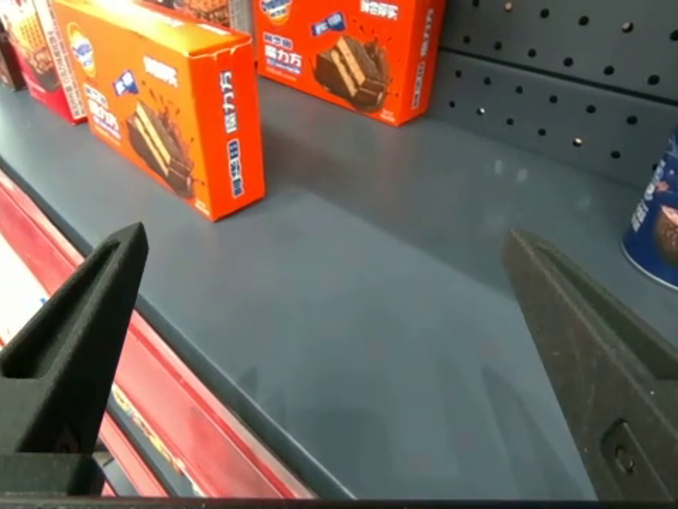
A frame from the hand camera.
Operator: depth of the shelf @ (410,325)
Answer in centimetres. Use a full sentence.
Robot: The shelf @ (410,325) is at a depth of 25.0 centimetres.
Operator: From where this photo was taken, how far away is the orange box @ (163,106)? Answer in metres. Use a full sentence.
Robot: The distance between the lens and the orange box @ (163,106) is 0.267 metres.
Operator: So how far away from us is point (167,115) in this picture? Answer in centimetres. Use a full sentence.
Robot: Relative to the camera, point (167,115) sits at a depth of 26.9 centimetres.
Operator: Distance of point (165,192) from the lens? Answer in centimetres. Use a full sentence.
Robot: Point (165,192) lies at roughly 31.6 centimetres from the camera.
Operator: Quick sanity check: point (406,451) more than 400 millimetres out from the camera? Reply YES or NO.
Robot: NO
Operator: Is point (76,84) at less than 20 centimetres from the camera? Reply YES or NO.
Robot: NO
